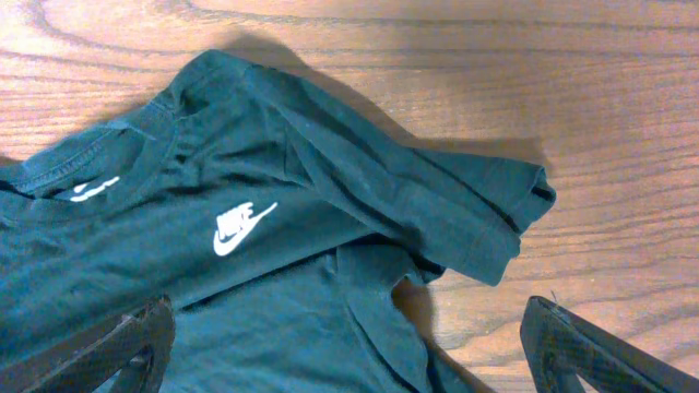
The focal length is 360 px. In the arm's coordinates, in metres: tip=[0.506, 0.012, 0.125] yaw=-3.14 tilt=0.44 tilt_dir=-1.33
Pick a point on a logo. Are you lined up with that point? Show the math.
Logo: at (243, 225)
Where the gripper would land: (368, 256)
Offset right in the image ≈ -0.084 m
Offset up in the image ≈ 0.014 m
Image right, in the arm's axes = (cos(yaw), sin(yaw)) = (cos(-3.14), sin(-3.14)) = (-1.000, -0.002)
Image up, in the arm's axes = (-sin(yaw), cos(yaw)) = (0.002, -1.000)
Move = offset right * image right + offset up * image up = -0.084 * (-1.000, -0.002) + 0.014 * (0.002, -1.000) = (0.084, -0.014) m
New position = tip + move = (0.506, 0.012) + (0.084, -0.014) = (0.590, -0.002) m
Length of the move = sqrt(0.084^2 + (-0.014)^2) = 0.085 m
Lined up (within 0.02 m)? 0.085 >= 0.02, so no
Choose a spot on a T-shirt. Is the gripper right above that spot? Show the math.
T-shirt: at (274, 164)
Where the gripper would land: (368, 256)
Offset right in the image ≈ -0.062 m
Offset up in the image ≈ 0.054 m
Image right, in the arm's axes = (cos(yaw), sin(yaw)) = (cos(-3.14), sin(-3.14)) = (-1.000, -0.002)
Image up, in the arm's axes = (-sin(yaw), cos(yaw)) = (0.002, -1.000)
Move = offset right * image right + offset up * image up = -0.062 * (-1.000, -0.002) + 0.054 * (0.002, -1.000) = (0.062, -0.054) m
New position = tip + move = (0.506, 0.012) + (0.062, -0.054) = (0.568, -0.042) m
Length of the move = sqrt(0.062^2 + (-0.054)^2) = 0.082 m
Lined up (within 0.02 m)? 0.082 >= 0.02, so no
